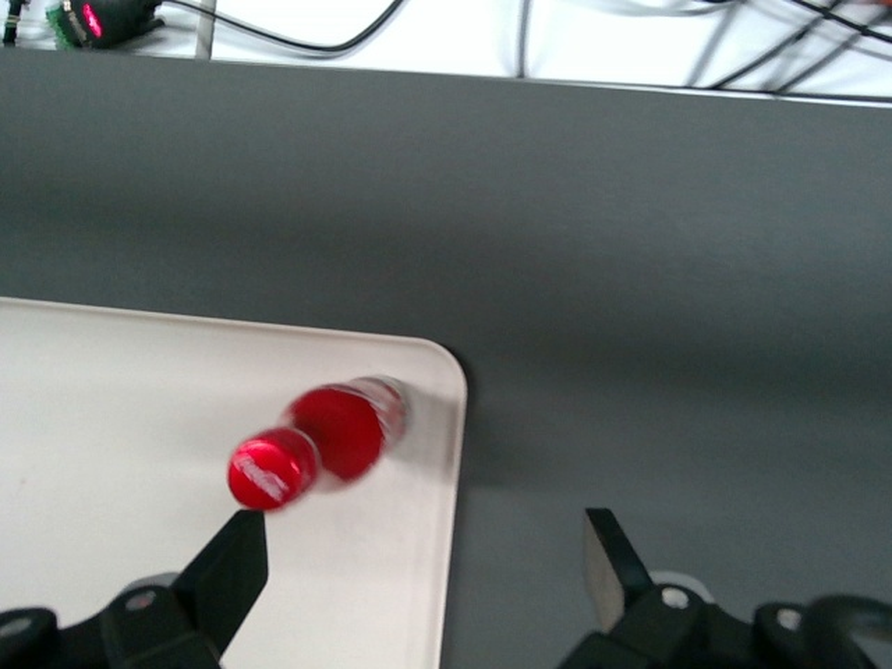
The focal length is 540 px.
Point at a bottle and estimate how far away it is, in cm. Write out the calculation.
Pixel: (354, 418)
Edge pixels: (322, 386), (385, 449)
Span in pixels = √((385 - 322)² + (449 - 386)²) = 89 px
True span ≈ 4.5 cm
Distance from the camera = focal length · true span / span in pixels = 540 · 4.5 / 89 = 27.3 cm
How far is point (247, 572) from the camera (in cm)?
12.7
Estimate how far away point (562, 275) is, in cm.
37.8
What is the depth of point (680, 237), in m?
0.376
